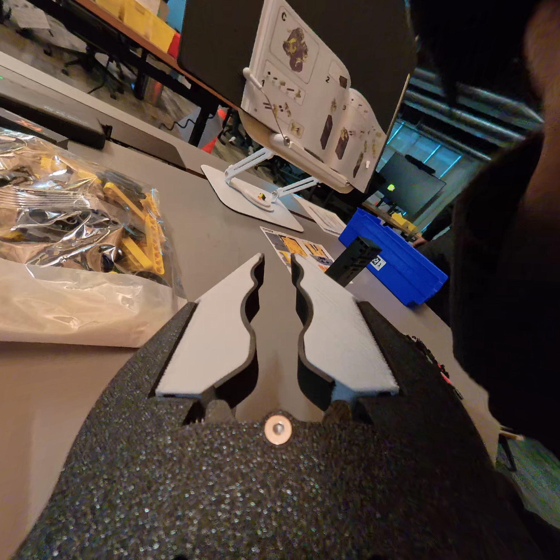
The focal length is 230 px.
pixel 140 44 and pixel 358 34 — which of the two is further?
pixel 140 44

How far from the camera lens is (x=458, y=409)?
0.060 metres

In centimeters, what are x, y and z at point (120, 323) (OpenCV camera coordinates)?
(-10.1, 2.8, 14.9)

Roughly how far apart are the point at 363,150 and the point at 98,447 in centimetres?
57.2

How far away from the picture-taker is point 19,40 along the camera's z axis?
225.6cm

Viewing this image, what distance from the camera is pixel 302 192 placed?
2.497m

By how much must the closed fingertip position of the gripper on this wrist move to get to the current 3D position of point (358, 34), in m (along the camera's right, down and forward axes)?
(0.120, -0.362, 0.208)

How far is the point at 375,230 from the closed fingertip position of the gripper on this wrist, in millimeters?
551

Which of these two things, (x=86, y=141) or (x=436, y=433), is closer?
(x=436, y=433)

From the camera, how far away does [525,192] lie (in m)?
0.086

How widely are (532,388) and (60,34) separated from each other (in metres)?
4.838

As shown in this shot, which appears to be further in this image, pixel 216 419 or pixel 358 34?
pixel 358 34

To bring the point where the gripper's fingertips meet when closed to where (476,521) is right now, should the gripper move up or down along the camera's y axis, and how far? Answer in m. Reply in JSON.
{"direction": "down", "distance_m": 0.056}

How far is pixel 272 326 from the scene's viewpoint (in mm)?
255

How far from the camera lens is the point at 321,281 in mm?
108

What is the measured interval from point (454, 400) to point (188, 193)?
395 mm

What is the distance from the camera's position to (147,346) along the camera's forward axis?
0.076 meters

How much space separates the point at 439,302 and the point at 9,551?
1216 mm

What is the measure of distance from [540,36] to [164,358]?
5.62 inches

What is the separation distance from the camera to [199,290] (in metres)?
0.231

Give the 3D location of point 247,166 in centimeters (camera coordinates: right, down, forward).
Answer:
(-6.0, -20.8, 43.0)

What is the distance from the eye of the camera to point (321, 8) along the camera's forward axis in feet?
1.010

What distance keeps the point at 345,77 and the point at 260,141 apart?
0.573ft

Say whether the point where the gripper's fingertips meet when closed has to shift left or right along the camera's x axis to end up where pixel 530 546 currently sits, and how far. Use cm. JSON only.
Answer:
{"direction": "right", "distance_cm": 4.4}

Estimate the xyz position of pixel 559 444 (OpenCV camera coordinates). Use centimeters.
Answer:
(11.5, 6.8, 9.7)

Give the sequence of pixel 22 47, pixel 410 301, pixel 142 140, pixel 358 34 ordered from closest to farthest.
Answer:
1. pixel 358 34
2. pixel 142 140
3. pixel 410 301
4. pixel 22 47

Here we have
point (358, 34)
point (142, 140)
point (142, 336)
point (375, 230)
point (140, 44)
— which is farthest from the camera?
point (140, 44)
